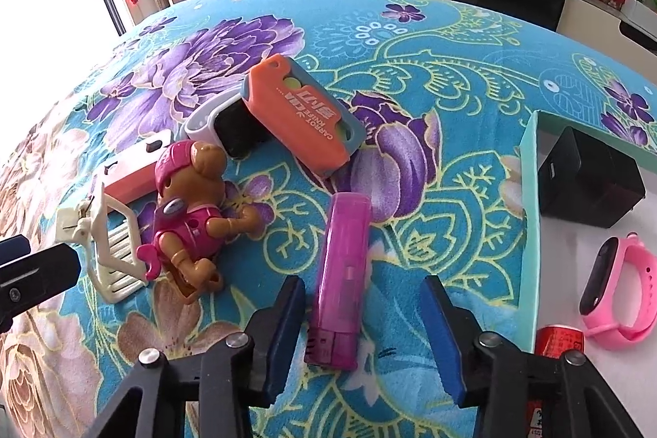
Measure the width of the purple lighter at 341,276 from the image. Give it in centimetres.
Around 2.0 centimetres

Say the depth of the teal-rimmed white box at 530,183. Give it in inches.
Around 4.9 inches

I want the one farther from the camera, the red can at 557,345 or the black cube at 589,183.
The black cube

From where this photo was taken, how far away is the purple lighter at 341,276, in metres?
Around 0.120 metres

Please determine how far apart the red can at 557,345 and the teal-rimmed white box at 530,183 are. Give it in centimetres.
Around 7.4 centimetres

